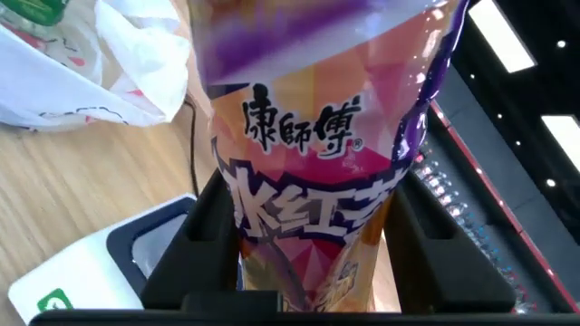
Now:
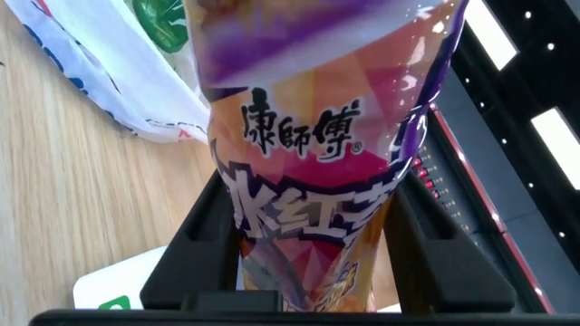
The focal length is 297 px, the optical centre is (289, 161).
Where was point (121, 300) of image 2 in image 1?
[58, 293]
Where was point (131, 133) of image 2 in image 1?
[29, 131]
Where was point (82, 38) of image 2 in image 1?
out of view
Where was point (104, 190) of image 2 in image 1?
[15, 196]
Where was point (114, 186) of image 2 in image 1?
[26, 190]
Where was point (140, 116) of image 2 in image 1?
[31, 112]
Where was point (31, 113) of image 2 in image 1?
out of view
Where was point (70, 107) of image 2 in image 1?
out of view
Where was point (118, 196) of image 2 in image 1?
[34, 198]
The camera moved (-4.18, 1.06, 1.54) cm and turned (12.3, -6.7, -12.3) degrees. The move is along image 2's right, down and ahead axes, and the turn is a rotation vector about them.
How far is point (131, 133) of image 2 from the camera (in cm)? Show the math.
Match in image 1: (29, 131)
Lens distortion: small
Without the rotation = (29, 131) rotated by (-12.3, 6.7, 12.3) degrees = (93, 148)
Parallax in x = 93 - 131 = -38 px
Pixels from centre = 93 - 289 = -196 px
Depth = (focal length × move right - pixels from centre × move ahead) / parallax = (297 × (-4.18) - (-196) × 1.54) / (-38) = (-1241.46 - (-301.84)) / (-38) = -939.62 / (-38) = 24.7 cm
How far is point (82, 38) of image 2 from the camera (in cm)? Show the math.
Match in image 1: out of view, so can't triangulate
Depth ≈ 19.3 cm
